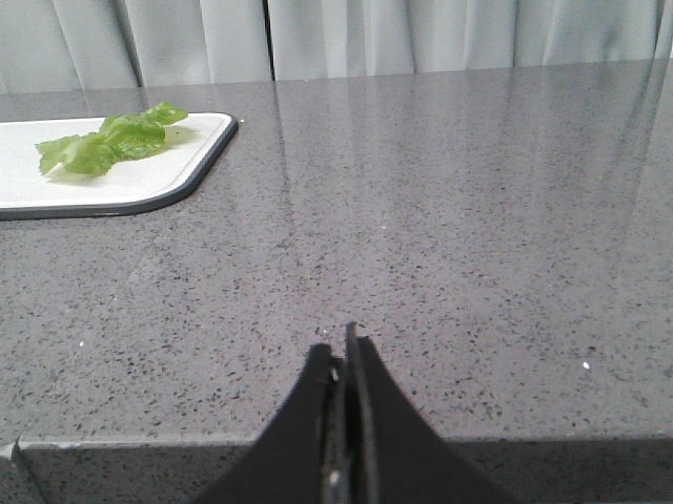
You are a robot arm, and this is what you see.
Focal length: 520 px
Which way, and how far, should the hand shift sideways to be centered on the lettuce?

7.6 inches to the left

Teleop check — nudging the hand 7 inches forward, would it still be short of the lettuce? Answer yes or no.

yes

